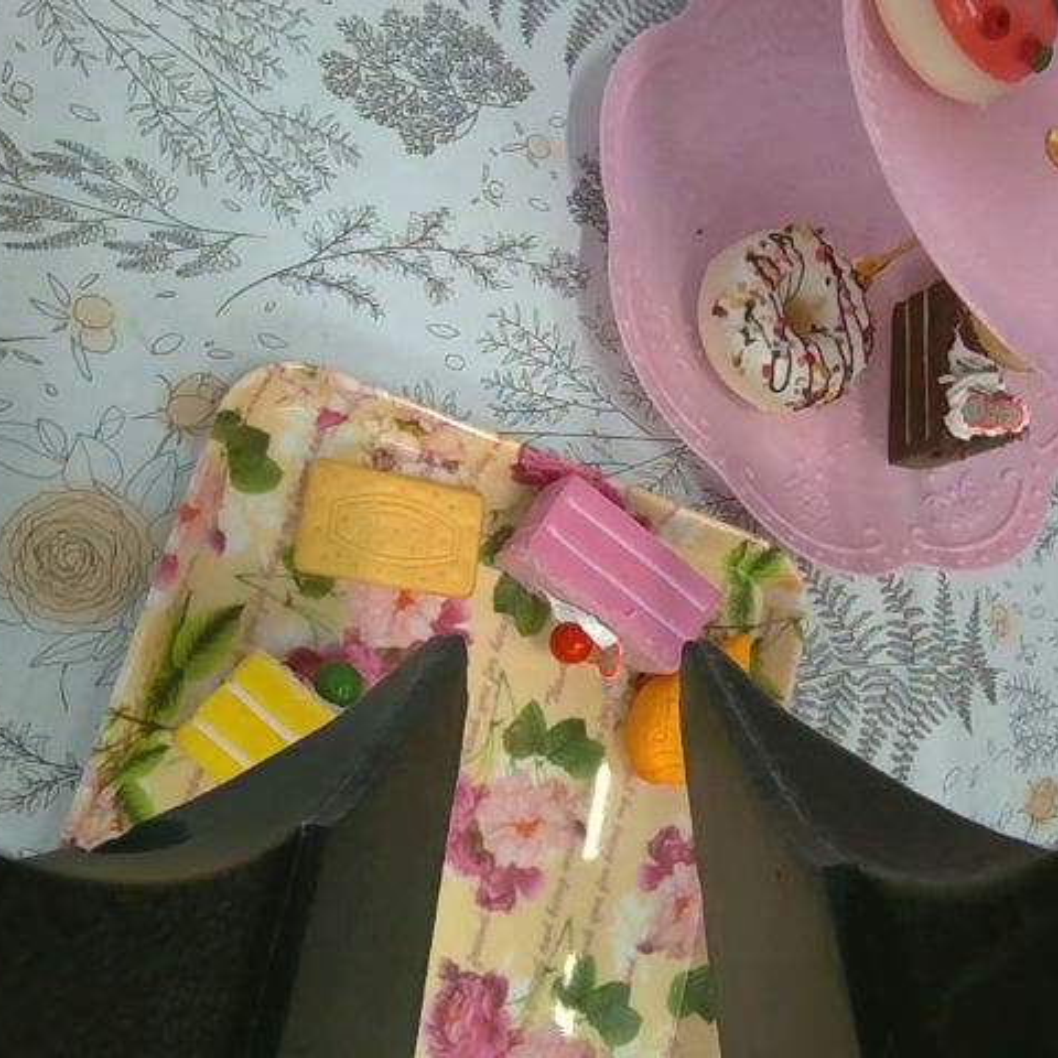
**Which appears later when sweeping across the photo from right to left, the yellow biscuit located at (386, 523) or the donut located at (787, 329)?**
the yellow biscuit

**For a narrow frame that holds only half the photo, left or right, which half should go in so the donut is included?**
right

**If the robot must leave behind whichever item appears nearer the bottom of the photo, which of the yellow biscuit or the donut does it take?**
the donut

